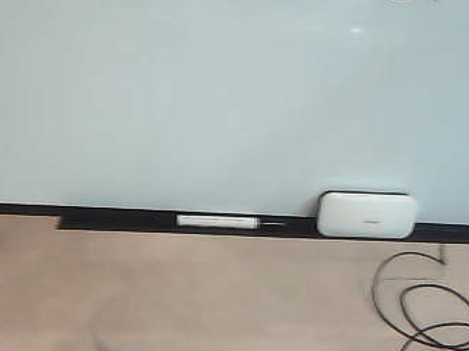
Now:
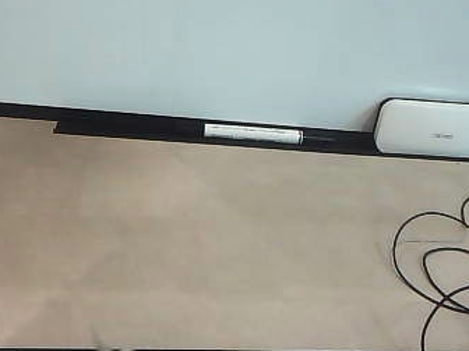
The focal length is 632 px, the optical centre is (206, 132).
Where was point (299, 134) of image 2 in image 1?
[255, 221]
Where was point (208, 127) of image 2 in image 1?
[181, 218]
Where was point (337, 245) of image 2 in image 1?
[321, 284]
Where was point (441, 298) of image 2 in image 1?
[415, 333]
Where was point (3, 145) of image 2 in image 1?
hidden
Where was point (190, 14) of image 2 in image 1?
[163, 133]
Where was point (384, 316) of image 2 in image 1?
out of view
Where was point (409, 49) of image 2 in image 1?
[340, 153]
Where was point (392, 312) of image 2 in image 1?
[370, 348]
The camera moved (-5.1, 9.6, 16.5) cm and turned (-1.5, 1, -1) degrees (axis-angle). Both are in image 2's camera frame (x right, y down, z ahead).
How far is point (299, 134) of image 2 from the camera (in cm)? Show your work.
In image 1: (255, 221)
Lens distortion: small
Without the rotation = (255, 221) rotated by (1.5, -1, 1) degrees = (242, 205)
Parallax in y = 205 − 134 = 71 px
Pixels from centre = 205 − 132 = 73 px
Depth = (focal length × move down − pixels from centre × move ahead) / parallax = (632 × 9.6 − 73 × 16.5) / 71 = (6067.2 − 1204.5) / 71 = 4862.7 / 71 = 68.5 cm
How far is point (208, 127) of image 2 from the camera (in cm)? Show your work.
In image 1: (181, 218)
Lens distortion: small
Without the rotation = (181, 218) rotated by (1.5, -1, 1) degrees = (169, 201)
Parallax in y = 201 − 127 = 74 px
Pixels from centre = 201 − 132 = 69 px
Depth = (focal length × move down − pixels from centre × move ahead) / parallax = (632 × 9.6 − 69 × 16.5) / 74 = (6067.2 − 1138.5) / 74 = 4928.7 / 74 = 66.6 cm
